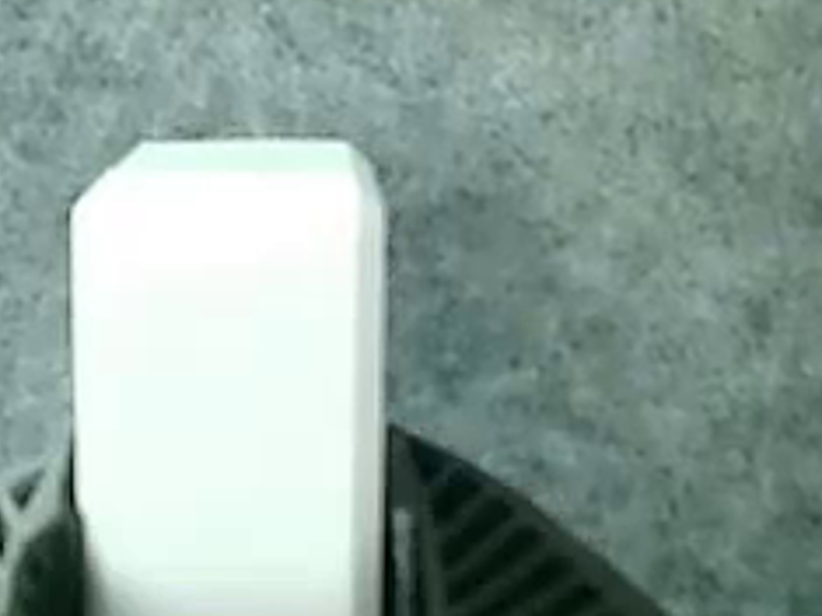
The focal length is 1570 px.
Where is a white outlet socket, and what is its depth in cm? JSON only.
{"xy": [229, 421], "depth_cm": 11.3}
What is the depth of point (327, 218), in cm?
11.1
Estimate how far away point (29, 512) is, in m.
0.115
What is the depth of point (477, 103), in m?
0.182
